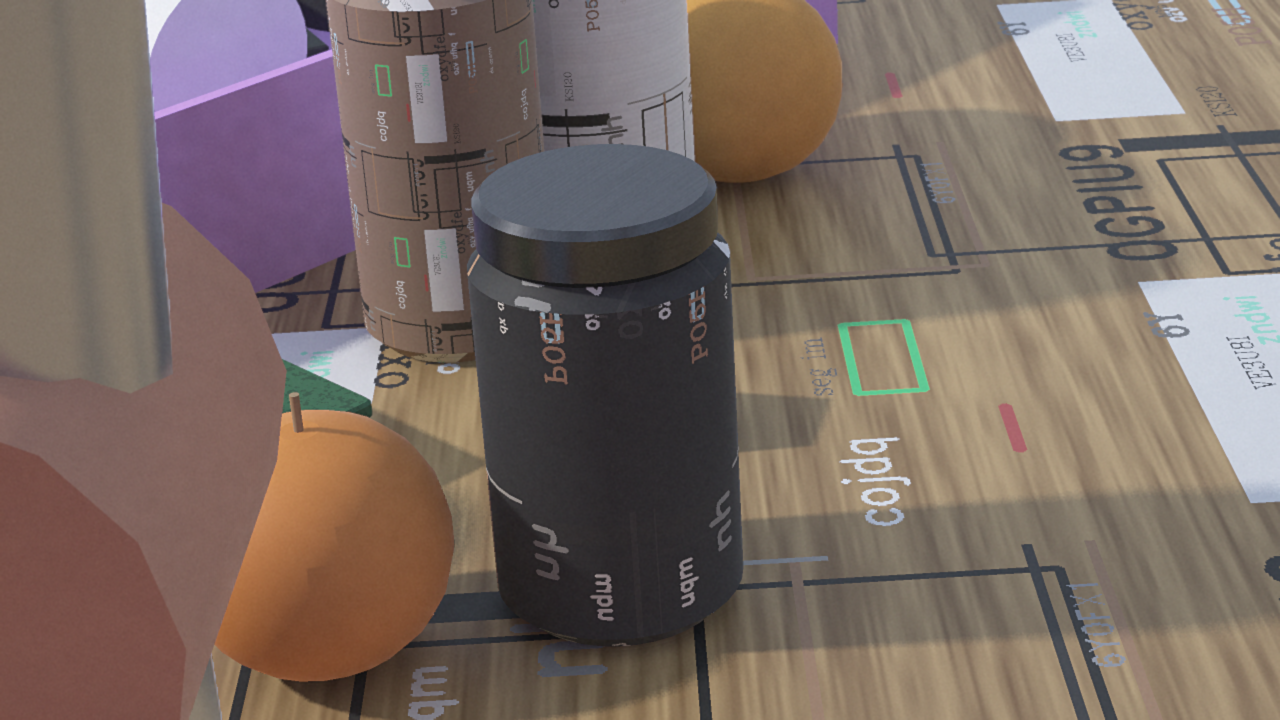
**Question:** Estimate the distance from the camera to the jar located at 607,391. (in inches) Roughly is fine.
**Answer:** I'd estimate 23 in.

**Question:** From the viewpoint of this shot, is the surface at 1195,131 under 30 in away? Write 1 for yes and 0 for no.
**Answer:** 0

**Question:** Taking 60 in as the threshold, is the surface at 1027,485 beyond it from the camera? Write 1 for yes and 0 for no.
**Answer:** 0

**Question:** How far is the surface at 728,223 away from the surface at 705,534 in inches? Roughly is fine.
**Answer:** The distance is about 11 in.

**Question:** I'd like the distance from the camera to the surface at 449,284. (in inches) Roughly is fine.
**Answer:** Roughly 30 in.

**Question:** what is distance between the surface at 1195,131 and the surface at 711,321
(in inches) Roughly is fine.
**Answer:** That's roughly 16 in.

**Question:** The surface at 705,534 and the surface at 728,223: which is further from the camera?
**Answer:** It's the surface at 728,223.

